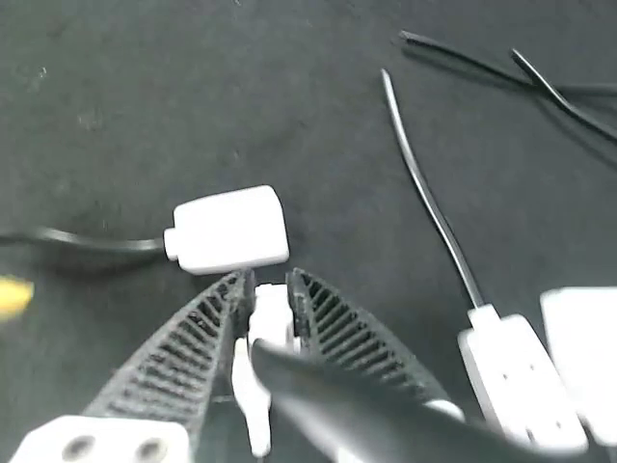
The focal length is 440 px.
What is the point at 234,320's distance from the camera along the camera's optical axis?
0.112 meters

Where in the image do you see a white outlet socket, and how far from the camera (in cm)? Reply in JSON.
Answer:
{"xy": [229, 231], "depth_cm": 19.9}

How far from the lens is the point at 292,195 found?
0.722 feet

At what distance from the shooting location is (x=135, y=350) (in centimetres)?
20.5

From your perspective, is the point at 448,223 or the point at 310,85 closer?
the point at 448,223

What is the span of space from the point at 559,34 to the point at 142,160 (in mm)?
232

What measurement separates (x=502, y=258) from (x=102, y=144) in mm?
210

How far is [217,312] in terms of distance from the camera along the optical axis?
11.1 cm

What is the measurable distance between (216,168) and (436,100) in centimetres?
11.9

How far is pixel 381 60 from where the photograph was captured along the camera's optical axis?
0.777 ft

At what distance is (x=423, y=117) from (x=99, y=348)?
0.195 m

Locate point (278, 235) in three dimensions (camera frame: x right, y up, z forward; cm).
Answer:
(-1.1, -0.5, 19.8)

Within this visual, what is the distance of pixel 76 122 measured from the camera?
0.239 metres

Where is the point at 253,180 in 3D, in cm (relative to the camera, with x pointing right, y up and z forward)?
(-2.5, 2.2, 22.4)

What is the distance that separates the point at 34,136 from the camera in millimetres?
238

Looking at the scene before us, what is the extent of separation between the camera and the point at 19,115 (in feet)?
0.795

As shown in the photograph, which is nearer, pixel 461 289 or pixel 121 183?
pixel 461 289

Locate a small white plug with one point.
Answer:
(271,319)

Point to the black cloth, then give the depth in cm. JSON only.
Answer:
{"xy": [117, 87], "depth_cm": 24.3}

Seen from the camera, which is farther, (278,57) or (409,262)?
(278,57)
